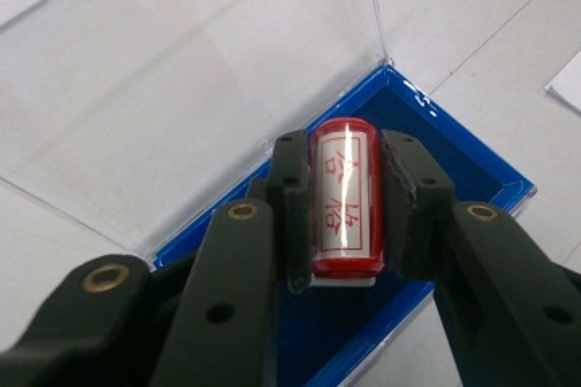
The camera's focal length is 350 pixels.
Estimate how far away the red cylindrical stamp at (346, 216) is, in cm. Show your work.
Actual size ≈ 5.0 cm
Endpoints: (346, 118), (346, 284)
Apparent size = 284 - 118 = 166 px
Distance from the camera = focal length · actual size / apparent size = 350 · 5.0 / 166 = 10.5 cm
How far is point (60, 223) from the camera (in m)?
0.162
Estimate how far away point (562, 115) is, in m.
0.163
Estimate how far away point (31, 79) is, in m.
0.187
